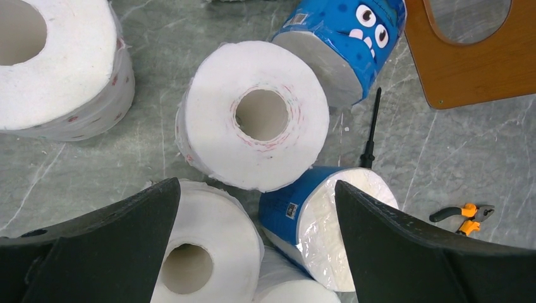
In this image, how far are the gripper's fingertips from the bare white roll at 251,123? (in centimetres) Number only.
9.3

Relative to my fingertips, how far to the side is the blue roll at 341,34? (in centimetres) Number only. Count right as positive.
6.9

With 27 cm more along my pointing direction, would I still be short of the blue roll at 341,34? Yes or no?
No

